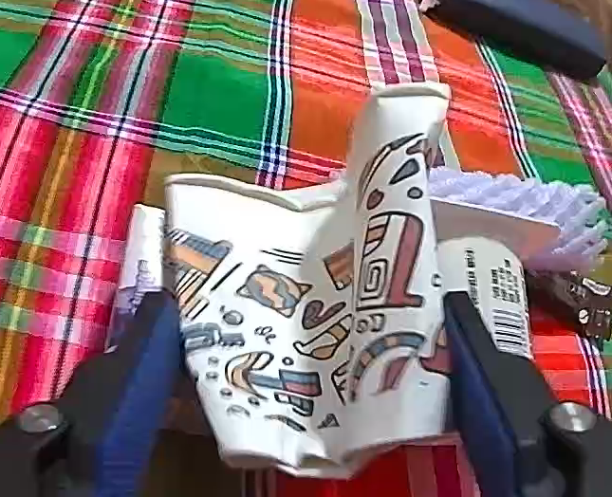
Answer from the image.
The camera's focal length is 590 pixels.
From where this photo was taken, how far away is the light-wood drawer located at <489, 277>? I don't see any light-wood drawer in this image.
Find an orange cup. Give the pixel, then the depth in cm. I don't see any orange cup in this image.
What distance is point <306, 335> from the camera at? Seen from the camera, point <306, 335> lies at a depth of 12.7 cm.
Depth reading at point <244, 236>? As far as I can tell, point <244, 236> is 13.9 cm from the camera.
